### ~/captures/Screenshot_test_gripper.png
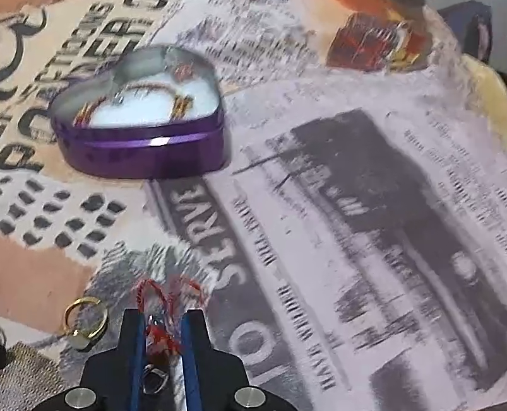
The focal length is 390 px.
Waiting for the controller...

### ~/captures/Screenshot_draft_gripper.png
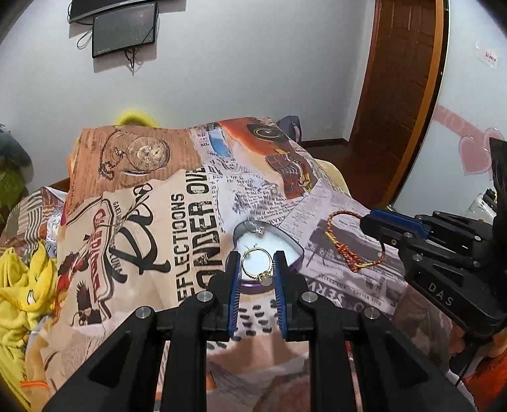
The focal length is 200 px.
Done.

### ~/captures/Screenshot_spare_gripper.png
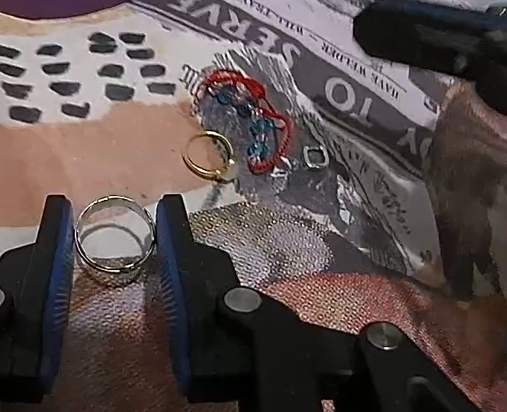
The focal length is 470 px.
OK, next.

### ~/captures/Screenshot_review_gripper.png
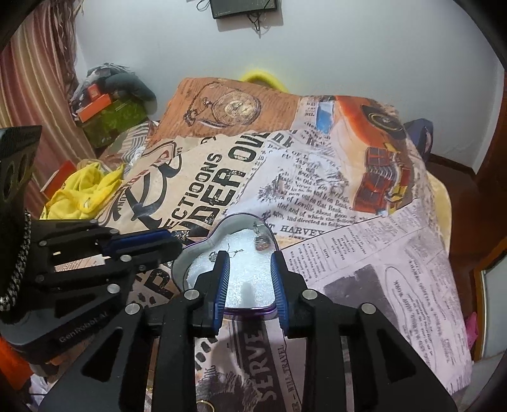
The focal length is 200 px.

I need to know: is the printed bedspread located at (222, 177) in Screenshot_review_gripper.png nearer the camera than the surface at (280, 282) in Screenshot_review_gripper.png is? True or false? false
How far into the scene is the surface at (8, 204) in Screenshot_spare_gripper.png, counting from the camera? 4.8in or so.
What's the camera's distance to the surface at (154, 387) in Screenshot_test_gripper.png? Depth: 4.8in.
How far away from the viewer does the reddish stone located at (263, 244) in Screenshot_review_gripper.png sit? The depth is 7.2in.
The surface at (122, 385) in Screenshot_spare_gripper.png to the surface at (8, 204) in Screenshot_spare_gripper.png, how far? I'd say 2.4in.
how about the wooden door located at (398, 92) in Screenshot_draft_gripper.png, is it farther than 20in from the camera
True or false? true
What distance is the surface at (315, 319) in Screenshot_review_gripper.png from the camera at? I'd estimate 2.5in.
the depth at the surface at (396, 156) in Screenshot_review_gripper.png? Roughly 12.9in from the viewpoint.
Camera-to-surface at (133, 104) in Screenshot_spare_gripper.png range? It's about 6.6in away.
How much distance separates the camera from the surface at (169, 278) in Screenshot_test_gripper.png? Roughly 6.0in from the viewpoint.
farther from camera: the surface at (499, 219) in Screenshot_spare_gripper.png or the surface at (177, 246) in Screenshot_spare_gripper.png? I'd go with the surface at (499, 219) in Screenshot_spare_gripper.png.
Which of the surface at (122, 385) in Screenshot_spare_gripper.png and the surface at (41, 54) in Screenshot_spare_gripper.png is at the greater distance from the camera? The surface at (41, 54) in Screenshot_spare_gripper.png, it's more distant.
